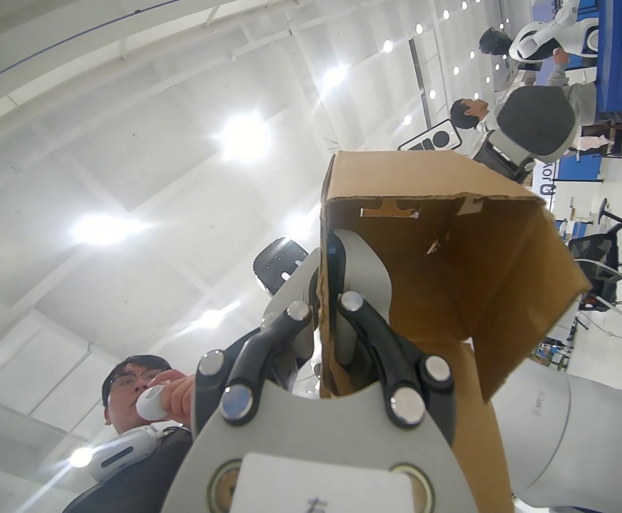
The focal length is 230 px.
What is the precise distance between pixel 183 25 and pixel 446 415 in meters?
4.376

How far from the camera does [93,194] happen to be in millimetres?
2732

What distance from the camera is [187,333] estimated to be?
11.865 ft

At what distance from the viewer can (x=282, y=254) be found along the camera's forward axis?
643 mm

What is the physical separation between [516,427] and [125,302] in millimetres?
4299

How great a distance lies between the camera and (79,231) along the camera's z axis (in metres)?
2.725

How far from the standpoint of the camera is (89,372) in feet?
9.930

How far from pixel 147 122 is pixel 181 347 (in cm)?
336.8

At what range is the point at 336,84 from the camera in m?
4.170

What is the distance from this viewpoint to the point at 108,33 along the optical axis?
2194 mm

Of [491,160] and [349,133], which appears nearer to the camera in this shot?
[491,160]

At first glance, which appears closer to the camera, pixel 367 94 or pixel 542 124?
pixel 542 124

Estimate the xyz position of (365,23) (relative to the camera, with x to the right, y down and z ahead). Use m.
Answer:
(0.733, -4.125, 4.234)

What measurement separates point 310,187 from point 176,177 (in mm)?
2172

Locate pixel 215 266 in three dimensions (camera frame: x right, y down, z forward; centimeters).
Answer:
(-175.5, 38.9, 368.8)

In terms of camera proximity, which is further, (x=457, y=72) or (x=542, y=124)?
(x=457, y=72)

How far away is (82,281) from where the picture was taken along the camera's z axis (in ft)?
9.336

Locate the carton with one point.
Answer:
(437, 272)
